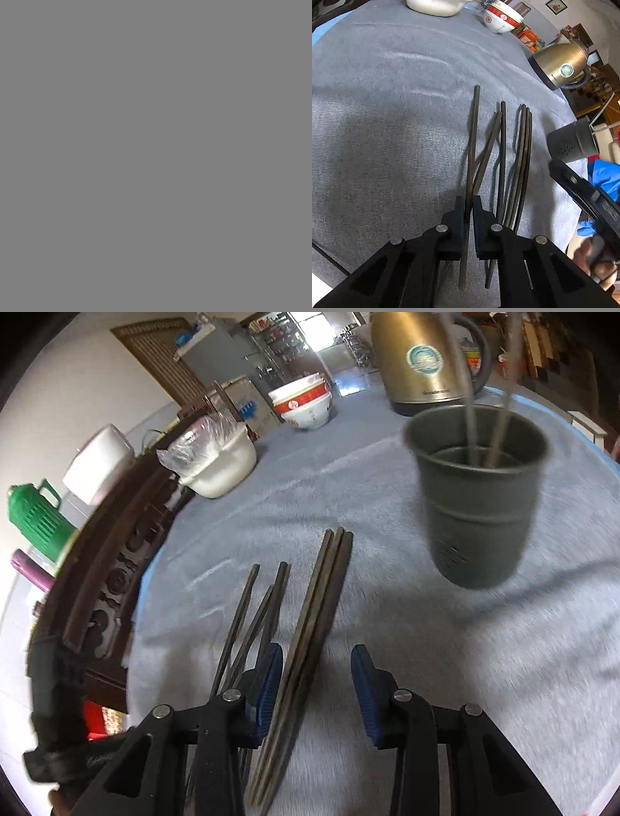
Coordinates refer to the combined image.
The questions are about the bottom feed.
**Question:** Give me the range from the camera to the red-banded bowl at (x=310, y=397). Give it in cm. Roughly is fine. Say it as you would aloud.
**Answer:** Thirty-eight centimetres.

**Question:** What's the distance from my viewpoint to the surface at (x=191, y=401)? Give it in cm. Roughly is fine. Say it as you would aloud.
**Answer:** One hundred nineteen centimetres.

**Question:** What's the straight distance from the surface at (x=460, y=542) over to the red-banded bowl at (x=310, y=397)? Give it in cm. Roughly is fine. Say it as you would aloud.
**Answer:** Forty-one centimetres.

**Question:** How far does the surface at (x=334, y=604) sit from the surface at (x=363, y=696)? Give it in cm. Roughly is fine. Say it as you would aloud.
**Answer:** Eleven centimetres.

**Question:** which of the surface at (x=334, y=604) and the surface at (x=273, y=484) does the camera see from farther away
**Answer:** The surface at (x=273, y=484).

**Question:** I want to know how far the surface at (x=363, y=696) is from the camera. Give it in cm. Roughly is fine. Say it as you would aloud.
**Answer:** Eight centimetres.

**Question:** From the surface at (x=273, y=484), how far is the surface at (x=327, y=713)? Give it in cm. Roughly is fine. Say it as you would aloud.
**Answer:** Thirty-three centimetres.

**Question:** Give the depth of the surface at (x=460, y=542) relative to the camera. Give it in cm. Roughly is fine. Say it as you would aloud.
**Answer:** Eleven centimetres.

